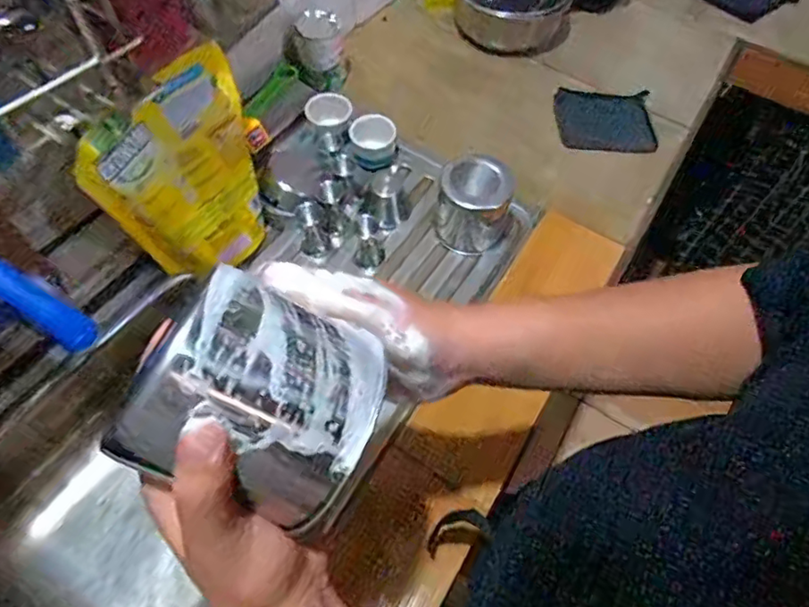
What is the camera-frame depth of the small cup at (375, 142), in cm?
82.9
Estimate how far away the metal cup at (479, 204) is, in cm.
76.6
